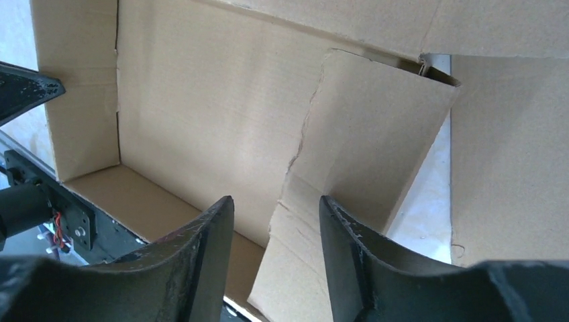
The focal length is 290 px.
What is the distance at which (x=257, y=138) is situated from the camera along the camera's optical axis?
22.4 cm

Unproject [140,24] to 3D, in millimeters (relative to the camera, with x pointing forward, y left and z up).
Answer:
(244, 122, 117)

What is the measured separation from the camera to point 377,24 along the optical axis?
162mm

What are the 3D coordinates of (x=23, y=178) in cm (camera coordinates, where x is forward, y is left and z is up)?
(42.8, 39.0, -2.4)

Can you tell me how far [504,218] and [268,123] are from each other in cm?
15.8

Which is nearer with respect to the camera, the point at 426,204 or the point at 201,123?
the point at 426,204

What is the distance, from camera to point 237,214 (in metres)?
0.258

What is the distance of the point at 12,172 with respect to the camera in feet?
1.407

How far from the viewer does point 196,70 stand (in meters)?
0.231

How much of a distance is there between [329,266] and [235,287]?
12.5 cm

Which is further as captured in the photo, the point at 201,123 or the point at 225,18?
the point at 201,123

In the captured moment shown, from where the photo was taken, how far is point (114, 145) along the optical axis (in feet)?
0.995

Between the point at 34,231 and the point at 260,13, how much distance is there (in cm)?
53.9

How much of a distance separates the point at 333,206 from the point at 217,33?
15.9 cm

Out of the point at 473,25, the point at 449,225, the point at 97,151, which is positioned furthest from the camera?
the point at 97,151

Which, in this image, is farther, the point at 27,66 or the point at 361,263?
the point at 27,66

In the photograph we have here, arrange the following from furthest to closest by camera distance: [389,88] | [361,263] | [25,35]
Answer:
1. [25,35]
2. [389,88]
3. [361,263]

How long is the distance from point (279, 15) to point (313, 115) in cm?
8.4

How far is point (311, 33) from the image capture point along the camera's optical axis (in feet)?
0.594

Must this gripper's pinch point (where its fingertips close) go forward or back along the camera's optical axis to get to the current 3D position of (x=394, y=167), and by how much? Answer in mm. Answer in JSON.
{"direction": "back", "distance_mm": 23}

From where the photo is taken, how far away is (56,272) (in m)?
0.034

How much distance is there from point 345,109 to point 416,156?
3.7 cm

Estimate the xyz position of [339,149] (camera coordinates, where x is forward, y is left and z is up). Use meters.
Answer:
(0.139, -0.026, 0.007)

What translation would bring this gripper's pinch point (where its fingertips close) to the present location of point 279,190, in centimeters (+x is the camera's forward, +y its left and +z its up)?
(8.1, 0.0, -0.2)

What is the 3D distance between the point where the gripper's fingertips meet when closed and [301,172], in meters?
0.021

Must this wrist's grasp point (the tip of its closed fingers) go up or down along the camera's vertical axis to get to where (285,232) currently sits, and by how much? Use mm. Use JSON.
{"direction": "down", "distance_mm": 21}

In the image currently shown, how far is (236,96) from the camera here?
8.71 inches
